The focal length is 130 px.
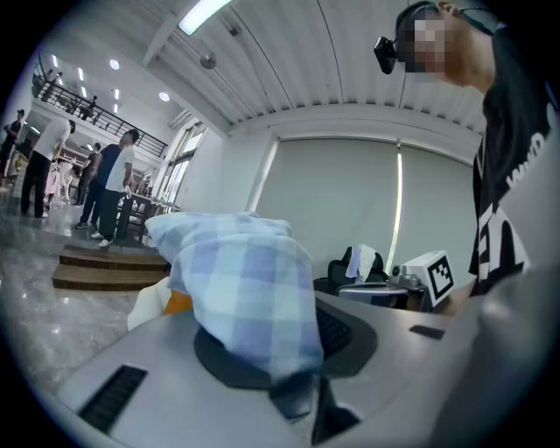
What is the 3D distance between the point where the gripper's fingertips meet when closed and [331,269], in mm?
1063

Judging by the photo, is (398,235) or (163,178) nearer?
(398,235)

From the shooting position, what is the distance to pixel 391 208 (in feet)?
3.91

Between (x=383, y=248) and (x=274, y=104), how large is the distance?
7.922ft

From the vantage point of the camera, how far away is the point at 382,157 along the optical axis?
4.310 feet

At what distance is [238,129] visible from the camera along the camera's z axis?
2.06 metres

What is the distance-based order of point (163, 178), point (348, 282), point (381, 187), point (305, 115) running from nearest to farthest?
point (348, 282), point (381, 187), point (305, 115), point (163, 178)

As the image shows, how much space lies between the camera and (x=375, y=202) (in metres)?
1.28

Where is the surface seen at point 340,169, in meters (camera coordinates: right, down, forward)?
(0.748, -0.683, 1.506)

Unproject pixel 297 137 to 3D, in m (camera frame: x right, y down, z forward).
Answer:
(0.245, -1.337, 1.830)

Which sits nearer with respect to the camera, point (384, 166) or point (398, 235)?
point (398, 235)

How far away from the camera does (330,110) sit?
138.1 centimetres

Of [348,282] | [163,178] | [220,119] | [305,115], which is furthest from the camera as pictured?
[163,178]

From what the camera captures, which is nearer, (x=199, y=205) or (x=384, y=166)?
(x=384, y=166)

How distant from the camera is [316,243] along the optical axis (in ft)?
4.75

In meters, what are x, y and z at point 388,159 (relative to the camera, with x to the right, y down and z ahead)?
(1.344, -0.799, 1.278)

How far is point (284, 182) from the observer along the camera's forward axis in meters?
1.77

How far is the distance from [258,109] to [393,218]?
2.49 meters

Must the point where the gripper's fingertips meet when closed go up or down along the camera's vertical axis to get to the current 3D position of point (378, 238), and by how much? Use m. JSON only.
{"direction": "down", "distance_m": 0.104}

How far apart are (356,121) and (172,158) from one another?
6823mm

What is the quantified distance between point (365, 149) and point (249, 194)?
166.8cm

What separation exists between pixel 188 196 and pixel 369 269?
3264 mm

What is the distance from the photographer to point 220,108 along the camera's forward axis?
5.839 feet

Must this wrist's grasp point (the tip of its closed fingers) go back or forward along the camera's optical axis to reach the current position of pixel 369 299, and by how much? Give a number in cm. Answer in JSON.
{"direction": "forward", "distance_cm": 4.5}

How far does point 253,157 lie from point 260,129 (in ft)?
2.06

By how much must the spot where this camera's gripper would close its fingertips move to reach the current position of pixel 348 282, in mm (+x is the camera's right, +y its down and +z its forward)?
(533, 419, 830)

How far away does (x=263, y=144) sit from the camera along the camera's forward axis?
1.85 m
